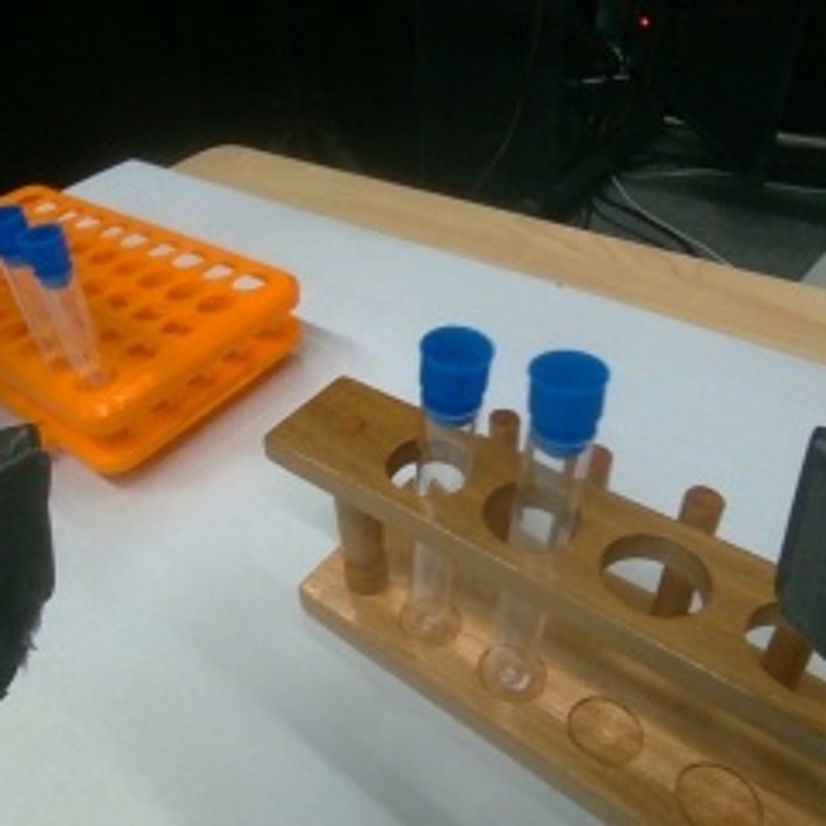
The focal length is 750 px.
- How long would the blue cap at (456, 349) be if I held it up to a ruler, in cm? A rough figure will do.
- 2 centimeters
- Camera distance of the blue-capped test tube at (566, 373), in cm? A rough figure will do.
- 15 centimeters
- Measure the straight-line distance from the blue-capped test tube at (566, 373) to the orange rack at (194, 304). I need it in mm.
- 225 millimeters
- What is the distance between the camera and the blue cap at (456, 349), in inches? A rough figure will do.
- 7 inches
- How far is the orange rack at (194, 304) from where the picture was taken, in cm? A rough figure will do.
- 34 centimeters
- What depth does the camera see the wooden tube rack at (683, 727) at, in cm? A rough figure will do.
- 20 centimeters
